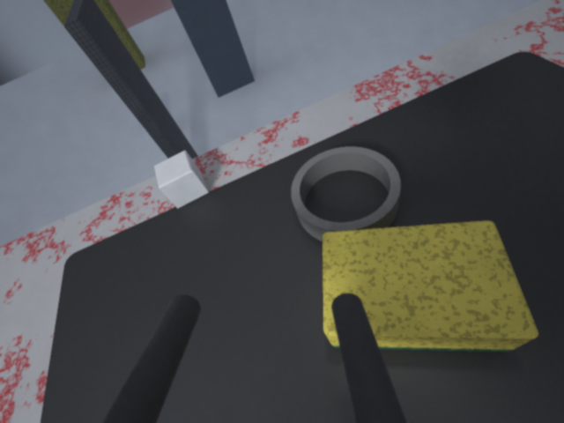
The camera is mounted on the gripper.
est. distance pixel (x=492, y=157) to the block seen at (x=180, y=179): 28.8 centimeters
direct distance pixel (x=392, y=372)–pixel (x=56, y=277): 33.4 centimeters
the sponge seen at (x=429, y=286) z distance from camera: 17.3 centimeters
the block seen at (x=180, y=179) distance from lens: 29.4 centimeters
